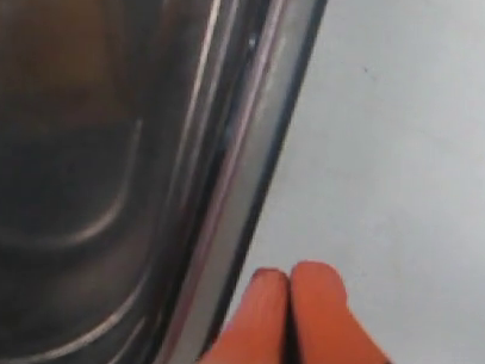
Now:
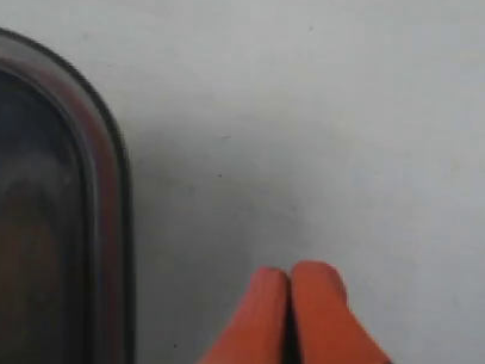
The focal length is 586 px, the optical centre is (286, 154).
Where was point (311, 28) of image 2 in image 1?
out of view
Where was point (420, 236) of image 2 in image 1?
out of view
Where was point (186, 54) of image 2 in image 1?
out of view
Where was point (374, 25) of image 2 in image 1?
out of view
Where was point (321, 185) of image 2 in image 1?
out of view
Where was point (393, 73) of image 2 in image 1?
out of view
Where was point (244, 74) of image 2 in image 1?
out of view
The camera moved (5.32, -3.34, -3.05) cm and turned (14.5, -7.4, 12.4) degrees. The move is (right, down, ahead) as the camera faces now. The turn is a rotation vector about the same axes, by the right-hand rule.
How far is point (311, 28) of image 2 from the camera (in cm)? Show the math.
In image 1: out of view, so can't triangulate
Depth: about 23.2 cm
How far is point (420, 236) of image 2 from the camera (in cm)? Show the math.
In image 1: out of view, so can't triangulate
Depth: about 22.6 cm
